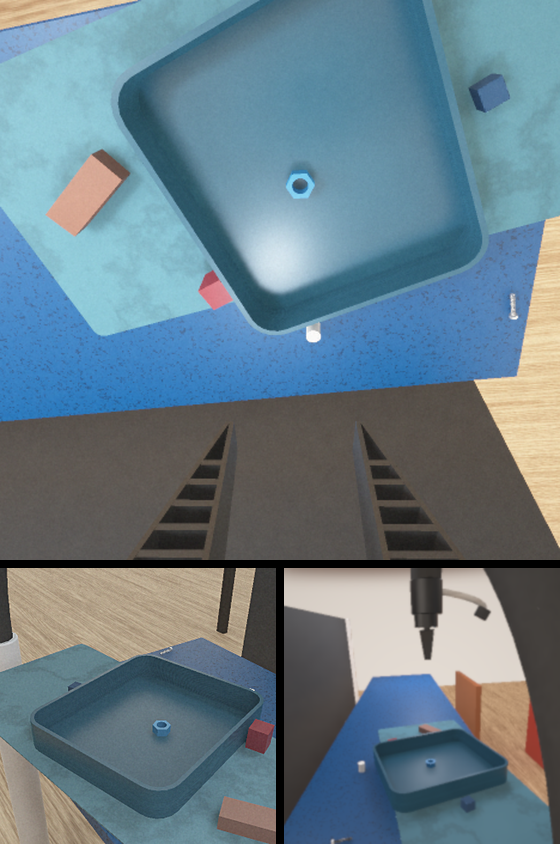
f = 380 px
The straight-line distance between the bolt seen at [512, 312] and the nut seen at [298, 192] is 310 millimeters.
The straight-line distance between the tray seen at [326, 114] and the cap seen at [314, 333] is 256 millimeters.
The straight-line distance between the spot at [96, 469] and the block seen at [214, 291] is 533 millimeters.
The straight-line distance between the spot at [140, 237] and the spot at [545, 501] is 2590 millimeters.
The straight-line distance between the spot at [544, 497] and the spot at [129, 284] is 2512 millimeters.
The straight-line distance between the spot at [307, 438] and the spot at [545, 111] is 612 millimeters.
